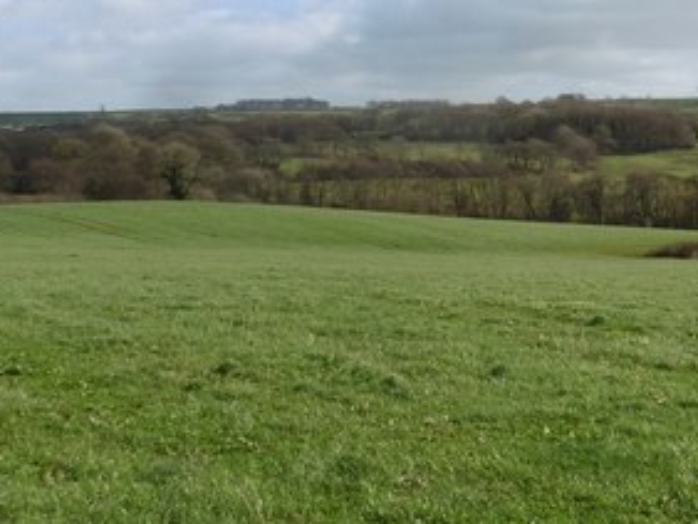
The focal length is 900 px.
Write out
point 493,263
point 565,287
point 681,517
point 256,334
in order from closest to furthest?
point 681,517 → point 256,334 → point 565,287 → point 493,263

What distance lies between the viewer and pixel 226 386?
14.0 meters

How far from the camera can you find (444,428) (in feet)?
38.2

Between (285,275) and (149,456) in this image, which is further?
(285,275)

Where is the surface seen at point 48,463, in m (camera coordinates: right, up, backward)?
(-3.24, -2.23, -10.87)

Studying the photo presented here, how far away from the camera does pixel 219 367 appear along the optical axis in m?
15.2

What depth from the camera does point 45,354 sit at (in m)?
16.2

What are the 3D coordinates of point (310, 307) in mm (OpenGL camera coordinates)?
(-796, -1059, -21324)

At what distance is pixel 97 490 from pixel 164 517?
104cm

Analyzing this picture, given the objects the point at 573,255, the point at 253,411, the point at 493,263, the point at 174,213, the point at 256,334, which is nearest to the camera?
the point at 253,411

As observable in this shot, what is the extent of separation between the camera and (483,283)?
2744 cm

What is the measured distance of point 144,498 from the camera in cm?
970

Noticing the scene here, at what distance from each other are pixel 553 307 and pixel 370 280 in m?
7.93

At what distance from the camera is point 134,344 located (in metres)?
17.0

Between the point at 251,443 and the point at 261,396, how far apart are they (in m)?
2.04

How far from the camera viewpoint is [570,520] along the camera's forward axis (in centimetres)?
861

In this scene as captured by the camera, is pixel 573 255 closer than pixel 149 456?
No

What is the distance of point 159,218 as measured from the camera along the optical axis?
208ft

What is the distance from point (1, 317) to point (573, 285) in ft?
49.0

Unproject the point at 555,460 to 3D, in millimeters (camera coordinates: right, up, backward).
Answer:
(2392, -2316, -10244)

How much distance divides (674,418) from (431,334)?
21.9ft

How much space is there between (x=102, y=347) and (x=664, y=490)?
10769mm

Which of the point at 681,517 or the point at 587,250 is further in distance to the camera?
the point at 587,250
